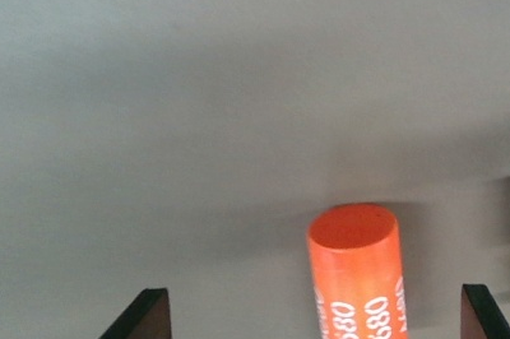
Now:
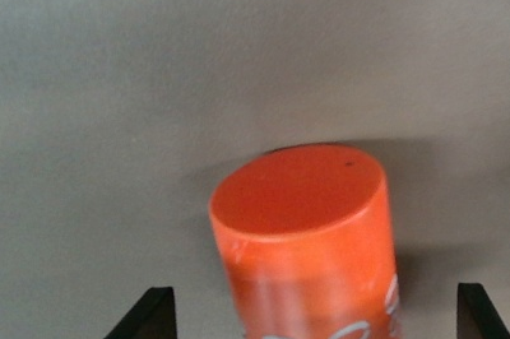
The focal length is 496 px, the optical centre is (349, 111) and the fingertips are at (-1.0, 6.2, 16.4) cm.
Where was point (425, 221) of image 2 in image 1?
[420, 249]
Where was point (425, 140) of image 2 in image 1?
[420, 204]
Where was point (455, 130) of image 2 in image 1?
[437, 199]
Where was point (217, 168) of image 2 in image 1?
[304, 215]
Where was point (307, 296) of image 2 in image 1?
[357, 281]
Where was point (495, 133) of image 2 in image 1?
[459, 201]
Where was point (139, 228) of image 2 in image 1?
[258, 247]
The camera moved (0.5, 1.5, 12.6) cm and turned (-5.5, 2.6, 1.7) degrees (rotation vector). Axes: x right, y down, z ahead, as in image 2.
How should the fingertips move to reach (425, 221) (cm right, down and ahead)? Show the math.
Match in image 1: (420, 249)
Lens distortion: small
Corrected for the turn = (420, 249) rotated by (5.5, -2.6, -1.7) degrees = (399, 197)
Shift in x = 399 − 425 = -26 px
Pixels from centre = 399 − 349 = 50 px
Depth = (focal length × move right − pixels from centre × move ahead) / shift = (496 × 0.5 − 50 × 12.6) / (-26) = (248 − 630) / (-26) = -382 / (-26) = 14.7 cm
Right of the camera = (x − centre x) × depth / focal length = (425 − 349) × 14.7 / 496 = 2.3 cm
Down from the camera = (y − centre y) × depth / focal length = (221 − 111) × 14.7 / 496 = 3.3 cm
From the fingertips = (right, down, depth) − fingertips = (2.3, 3.3, 14.7) − (-1.0, 6.2, 16.4) = (3.3, -2.9, -1.7) cm
Would closing now pinch that exact spot? no
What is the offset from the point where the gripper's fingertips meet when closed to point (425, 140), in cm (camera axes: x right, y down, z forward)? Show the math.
Match in image 1: (420, 204)
Lens distortion: small
Corrected for the turn = (420, 204) rotated by (5.5, -2.6, -1.7) degrees = (398, 153)
Shift in x = 398 − 425 = -27 px
Pixels from centre = 398 − 349 = 49 px
Depth = (focal length × move right − pixels from centre × move ahead) / shift = (496 × 0.5 − 49 × 12.6) / (-27) = (248 − 617.4) / (-27) = -369.4 / (-27) = 13.7 cm
Right of the camera = (x − centre x) × depth / focal length = (425 − 349) × 13.7 / 496 = 2.1 cm
Down from the camera = (y − centre y) × depth / focal length = (140 − 111) × 13.7 / 496 = 0.8 cm
From the fingertips = (right, down, depth) − fingertips = (2.1, 0.8, 13.7) − (-1.0, 6.2, 16.4) = (3.1, -5.4, -2.7) cm
Would closing now pinch that exact spot? no
